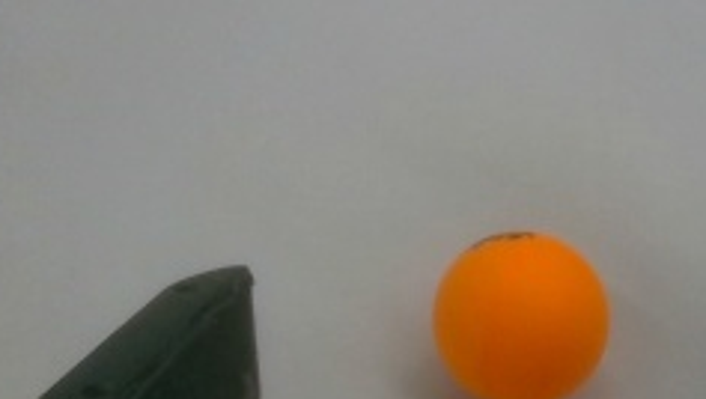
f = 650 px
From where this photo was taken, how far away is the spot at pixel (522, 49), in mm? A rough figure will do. 242 millimeters
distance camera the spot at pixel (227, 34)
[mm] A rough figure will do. 255 millimeters
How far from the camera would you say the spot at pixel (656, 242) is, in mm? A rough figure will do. 182 millimeters
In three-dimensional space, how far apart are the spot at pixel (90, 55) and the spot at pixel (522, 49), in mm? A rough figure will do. 156 millimeters
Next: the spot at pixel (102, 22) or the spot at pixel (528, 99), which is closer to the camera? the spot at pixel (528, 99)
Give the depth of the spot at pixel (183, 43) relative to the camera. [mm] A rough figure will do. 253 millimeters
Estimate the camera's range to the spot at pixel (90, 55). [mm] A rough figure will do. 251 millimeters
